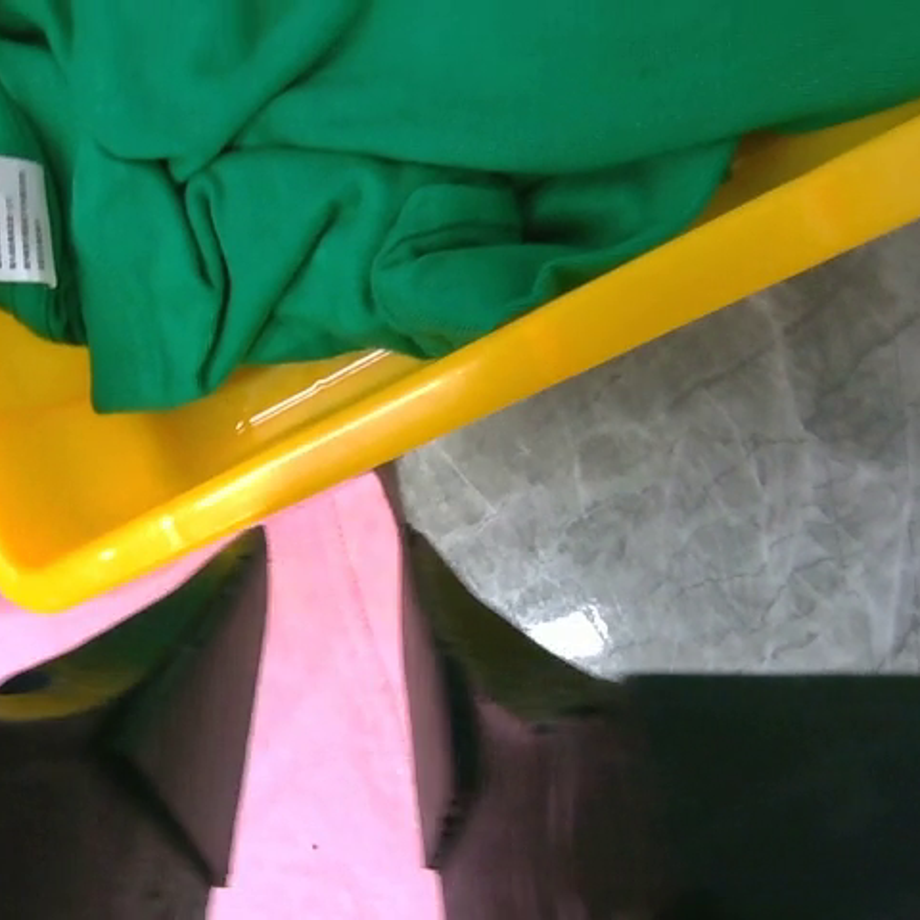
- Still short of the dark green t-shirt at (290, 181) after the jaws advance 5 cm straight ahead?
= Yes
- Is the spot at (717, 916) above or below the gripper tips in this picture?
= Below
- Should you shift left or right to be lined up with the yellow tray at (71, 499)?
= left
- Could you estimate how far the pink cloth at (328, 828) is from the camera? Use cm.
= 24.1
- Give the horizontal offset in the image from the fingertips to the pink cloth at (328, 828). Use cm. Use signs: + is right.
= -0.4
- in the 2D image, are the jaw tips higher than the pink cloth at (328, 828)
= Yes
